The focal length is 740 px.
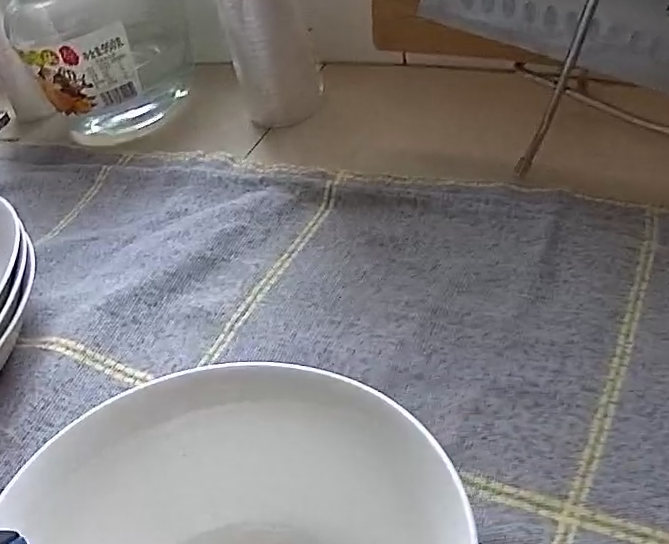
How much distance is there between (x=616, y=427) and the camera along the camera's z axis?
243 mm

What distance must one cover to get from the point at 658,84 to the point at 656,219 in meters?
0.062

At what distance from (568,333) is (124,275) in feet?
0.662

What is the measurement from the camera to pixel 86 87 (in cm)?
44.4

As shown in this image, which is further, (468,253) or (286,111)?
(286,111)

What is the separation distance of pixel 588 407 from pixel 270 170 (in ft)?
0.710

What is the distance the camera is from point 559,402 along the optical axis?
0.839 feet

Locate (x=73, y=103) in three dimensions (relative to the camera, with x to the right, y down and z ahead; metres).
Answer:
(-0.166, -0.114, 0.456)

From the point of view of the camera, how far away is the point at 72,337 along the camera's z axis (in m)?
0.317

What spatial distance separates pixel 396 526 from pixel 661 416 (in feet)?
0.480

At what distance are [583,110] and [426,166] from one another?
4.02 inches

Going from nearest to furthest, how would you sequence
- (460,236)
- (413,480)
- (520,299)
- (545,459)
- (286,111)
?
(413,480) < (545,459) < (520,299) < (460,236) < (286,111)

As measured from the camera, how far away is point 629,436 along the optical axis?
9.44 inches

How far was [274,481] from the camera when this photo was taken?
158 mm

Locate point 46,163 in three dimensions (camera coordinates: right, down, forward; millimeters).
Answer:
(-187, -75, 461)

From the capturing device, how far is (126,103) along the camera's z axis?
0.459 meters

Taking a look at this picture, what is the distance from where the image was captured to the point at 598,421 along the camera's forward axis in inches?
9.72

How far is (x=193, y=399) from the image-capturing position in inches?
6.39

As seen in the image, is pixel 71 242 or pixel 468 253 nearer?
pixel 468 253

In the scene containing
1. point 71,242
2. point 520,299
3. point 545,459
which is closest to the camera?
point 545,459

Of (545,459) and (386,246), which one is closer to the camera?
(545,459)

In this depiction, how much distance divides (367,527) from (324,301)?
0.176m

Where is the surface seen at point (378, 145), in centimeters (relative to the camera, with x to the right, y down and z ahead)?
(2.5, -6.9, 40.4)
